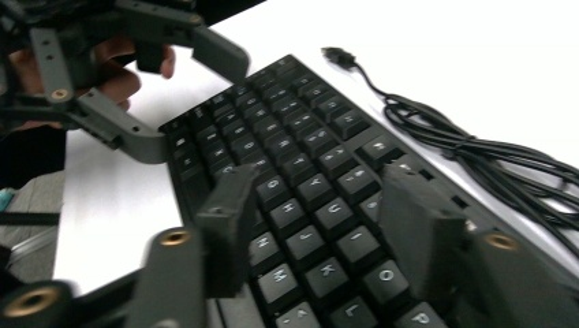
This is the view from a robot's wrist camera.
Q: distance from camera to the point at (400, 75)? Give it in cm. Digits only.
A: 22.4
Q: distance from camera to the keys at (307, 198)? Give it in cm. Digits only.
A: 15.0
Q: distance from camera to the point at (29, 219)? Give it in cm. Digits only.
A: 105.6
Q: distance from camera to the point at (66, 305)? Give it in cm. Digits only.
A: 5.2
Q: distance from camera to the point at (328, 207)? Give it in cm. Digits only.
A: 14.3
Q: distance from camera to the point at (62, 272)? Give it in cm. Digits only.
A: 18.7
